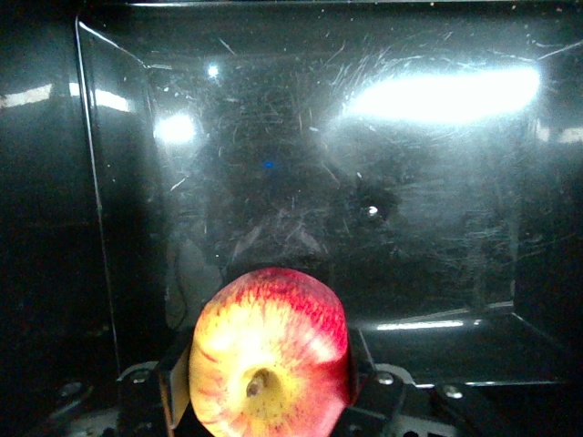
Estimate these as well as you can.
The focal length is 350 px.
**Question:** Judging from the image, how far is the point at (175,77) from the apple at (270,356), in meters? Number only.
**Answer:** 0.143

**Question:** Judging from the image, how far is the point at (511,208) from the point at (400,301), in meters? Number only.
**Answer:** 0.081

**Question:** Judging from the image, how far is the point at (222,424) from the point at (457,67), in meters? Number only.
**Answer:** 0.199

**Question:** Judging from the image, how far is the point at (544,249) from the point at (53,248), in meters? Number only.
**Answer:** 0.258

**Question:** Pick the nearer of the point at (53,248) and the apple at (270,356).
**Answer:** apple at (270,356)

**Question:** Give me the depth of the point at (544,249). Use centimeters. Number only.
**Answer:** 20.2

